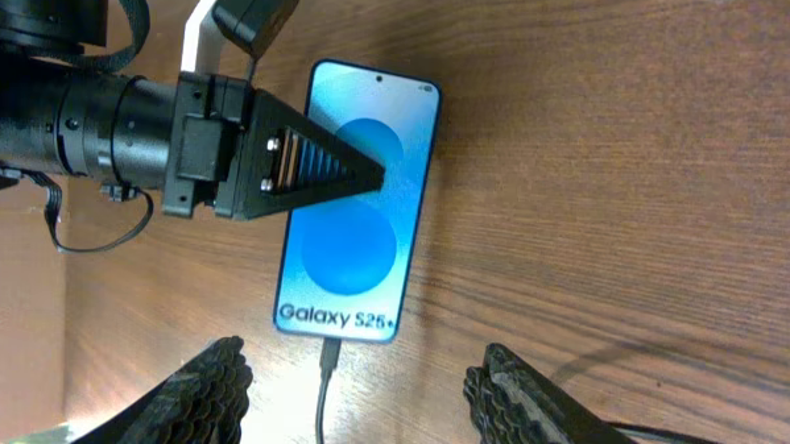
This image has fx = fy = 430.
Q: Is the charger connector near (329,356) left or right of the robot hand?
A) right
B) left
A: B)
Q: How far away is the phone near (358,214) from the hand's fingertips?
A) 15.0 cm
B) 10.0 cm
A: A)
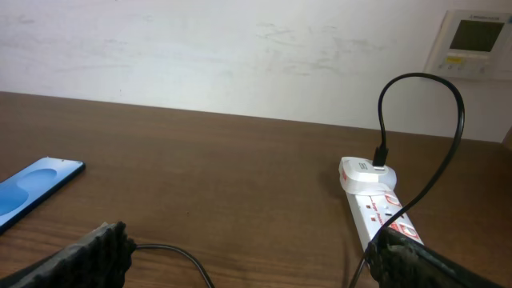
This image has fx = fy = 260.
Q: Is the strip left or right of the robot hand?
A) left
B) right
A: B)
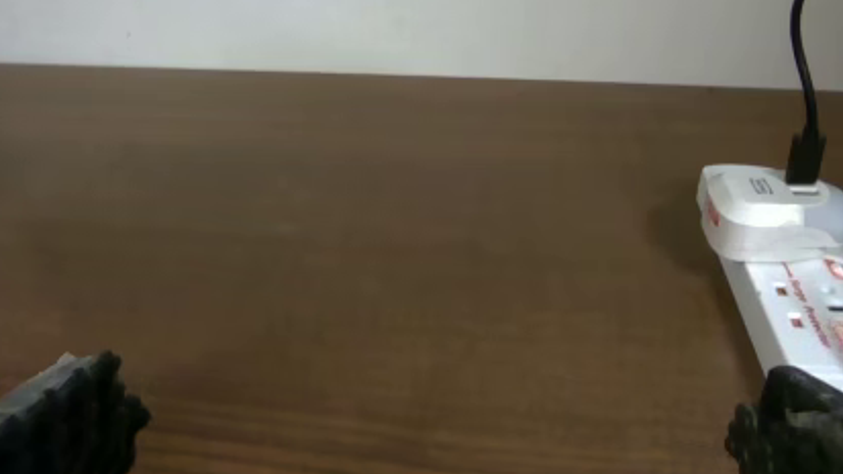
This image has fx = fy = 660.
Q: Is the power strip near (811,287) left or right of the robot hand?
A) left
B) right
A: B)
